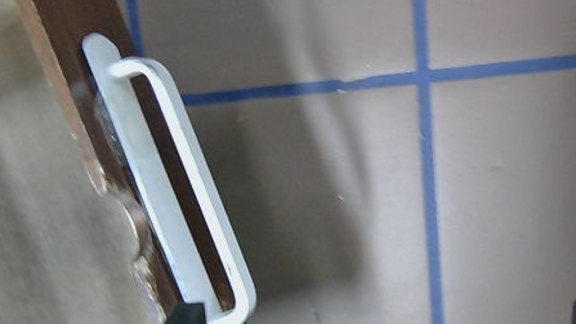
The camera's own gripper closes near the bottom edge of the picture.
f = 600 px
claw tip to the handle at (x=209, y=192) distance	19.9 centimetres
